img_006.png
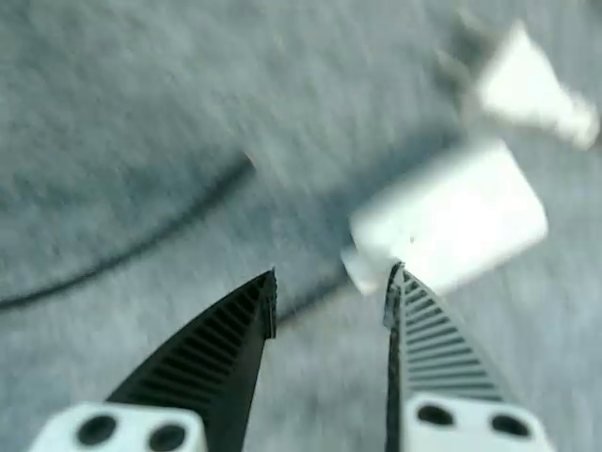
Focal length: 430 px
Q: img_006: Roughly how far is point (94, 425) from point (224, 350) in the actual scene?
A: 3.1 cm.
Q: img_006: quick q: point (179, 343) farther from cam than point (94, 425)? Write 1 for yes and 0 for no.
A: 1
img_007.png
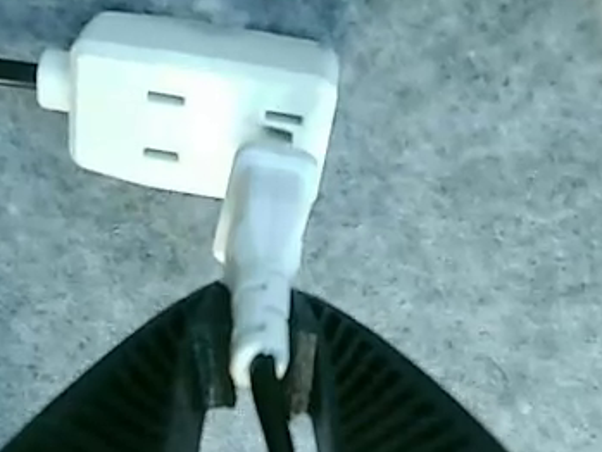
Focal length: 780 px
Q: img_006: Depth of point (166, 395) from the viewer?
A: 8.2 cm.
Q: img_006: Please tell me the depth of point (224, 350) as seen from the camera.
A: 9.7 cm.
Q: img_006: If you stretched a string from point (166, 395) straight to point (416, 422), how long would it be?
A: 4.8 cm.
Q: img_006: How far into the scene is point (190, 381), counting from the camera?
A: 8.6 cm.
